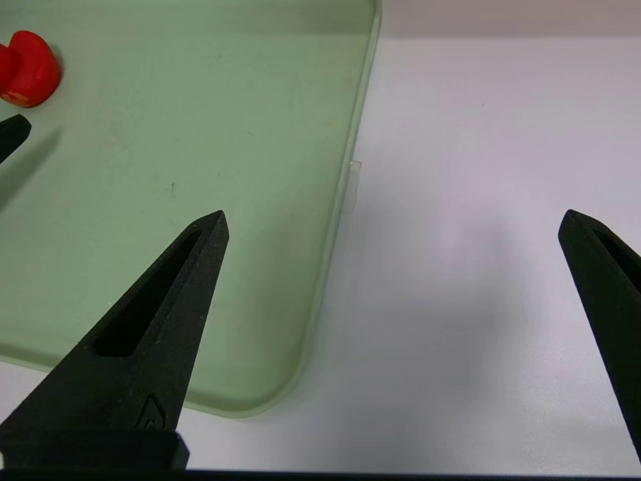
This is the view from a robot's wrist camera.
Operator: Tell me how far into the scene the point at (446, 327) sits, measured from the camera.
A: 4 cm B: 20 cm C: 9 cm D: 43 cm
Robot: B: 20 cm
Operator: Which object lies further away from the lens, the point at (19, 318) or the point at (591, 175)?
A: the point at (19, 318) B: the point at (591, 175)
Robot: A: the point at (19, 318)
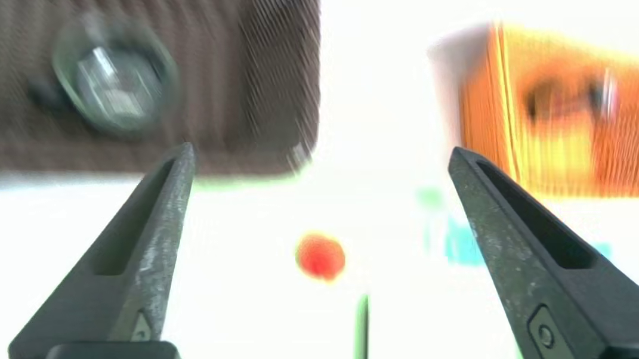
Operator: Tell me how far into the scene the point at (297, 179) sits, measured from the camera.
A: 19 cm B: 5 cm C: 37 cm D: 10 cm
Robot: C: 37 cm
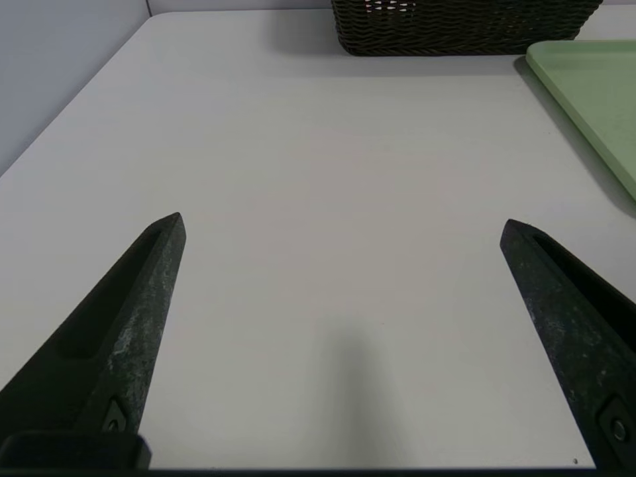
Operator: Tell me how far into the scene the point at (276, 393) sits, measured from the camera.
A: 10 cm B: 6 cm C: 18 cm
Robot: C: 18 cm
